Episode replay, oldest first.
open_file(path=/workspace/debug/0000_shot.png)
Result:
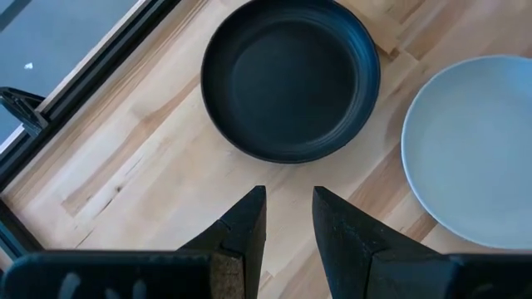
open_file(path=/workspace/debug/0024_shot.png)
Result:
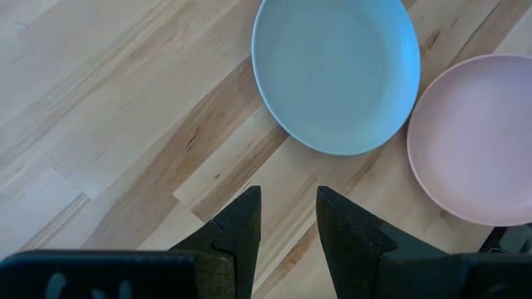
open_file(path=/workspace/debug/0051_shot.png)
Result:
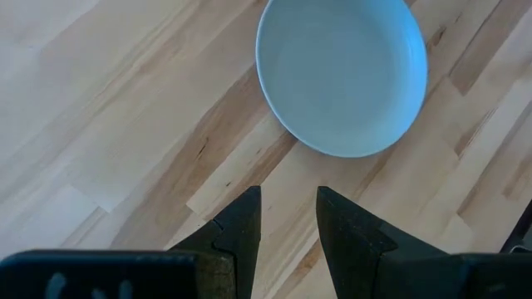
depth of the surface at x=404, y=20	29.9 cm.
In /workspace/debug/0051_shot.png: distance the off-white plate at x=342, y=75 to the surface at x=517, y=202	31.8 cm.
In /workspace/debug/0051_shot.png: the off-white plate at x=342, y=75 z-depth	29.9 cm.
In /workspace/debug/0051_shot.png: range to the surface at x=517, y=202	37.4 cm.
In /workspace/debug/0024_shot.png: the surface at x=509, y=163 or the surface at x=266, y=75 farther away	The surface at x=509, y=163.
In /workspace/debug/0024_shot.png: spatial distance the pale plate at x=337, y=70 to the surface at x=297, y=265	22.0 cm.
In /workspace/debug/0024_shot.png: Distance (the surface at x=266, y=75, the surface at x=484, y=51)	33.3 cm.
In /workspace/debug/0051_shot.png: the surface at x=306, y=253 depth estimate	28.8 cm.
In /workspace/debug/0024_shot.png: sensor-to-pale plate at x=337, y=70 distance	30.0 cm.
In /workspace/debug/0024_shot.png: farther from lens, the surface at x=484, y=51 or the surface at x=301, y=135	The surface at x=484, y=51.
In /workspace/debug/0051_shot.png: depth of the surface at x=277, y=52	27.1 cm.
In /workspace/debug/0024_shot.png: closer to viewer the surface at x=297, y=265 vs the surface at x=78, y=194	The surface at x=78, y=194.
